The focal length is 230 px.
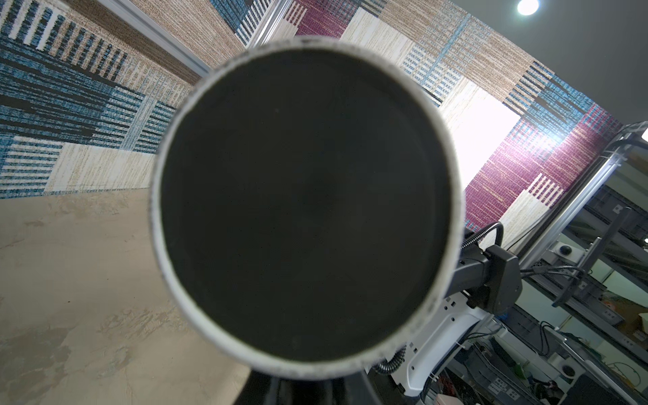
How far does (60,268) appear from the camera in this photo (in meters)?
0.360

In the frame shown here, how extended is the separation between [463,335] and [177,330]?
50.5 cm

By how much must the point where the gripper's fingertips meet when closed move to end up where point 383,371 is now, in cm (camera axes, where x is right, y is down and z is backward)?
(13.7, 25.6, -32.8)

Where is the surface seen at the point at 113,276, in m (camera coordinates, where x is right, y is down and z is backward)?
(-0.352, 0.136, -0.405)

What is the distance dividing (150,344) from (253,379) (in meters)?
0.412

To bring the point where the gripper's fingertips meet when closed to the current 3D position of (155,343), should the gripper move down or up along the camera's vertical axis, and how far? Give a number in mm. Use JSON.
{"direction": "down", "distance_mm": 168}

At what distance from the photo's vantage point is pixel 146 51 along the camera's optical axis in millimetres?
488

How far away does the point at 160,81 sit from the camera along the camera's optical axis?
21.81 inches

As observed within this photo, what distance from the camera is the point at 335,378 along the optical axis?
0.064m

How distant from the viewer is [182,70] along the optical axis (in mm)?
579

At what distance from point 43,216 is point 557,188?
4.090ft

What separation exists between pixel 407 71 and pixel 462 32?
0.176 meters

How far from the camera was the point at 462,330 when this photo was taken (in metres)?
0.388

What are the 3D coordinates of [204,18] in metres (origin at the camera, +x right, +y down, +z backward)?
(-0.256, -0.397, -0.546)

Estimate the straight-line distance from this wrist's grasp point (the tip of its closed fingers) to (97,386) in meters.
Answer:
0.364

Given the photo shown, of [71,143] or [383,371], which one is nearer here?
[383,371]

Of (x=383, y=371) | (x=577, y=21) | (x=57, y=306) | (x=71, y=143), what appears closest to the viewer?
(x=57, y=306)

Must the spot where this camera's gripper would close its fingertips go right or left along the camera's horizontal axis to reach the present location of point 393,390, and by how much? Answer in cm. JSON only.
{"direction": "right", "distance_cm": 15.0}

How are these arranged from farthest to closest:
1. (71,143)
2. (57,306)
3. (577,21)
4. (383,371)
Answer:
(577,21), (71,143), (383,371), (57,306)

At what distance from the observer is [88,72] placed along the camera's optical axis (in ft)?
1.384

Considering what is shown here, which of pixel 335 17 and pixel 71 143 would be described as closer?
pixel 71 143

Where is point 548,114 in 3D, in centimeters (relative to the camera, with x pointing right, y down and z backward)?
(68.7, -21.7, -65.4)

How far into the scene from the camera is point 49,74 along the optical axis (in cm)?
37.7

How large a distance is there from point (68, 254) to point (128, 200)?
0.230 meters

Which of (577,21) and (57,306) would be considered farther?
(577,21)

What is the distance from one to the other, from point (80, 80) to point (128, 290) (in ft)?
1.217

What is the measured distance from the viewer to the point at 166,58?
52.9 cm
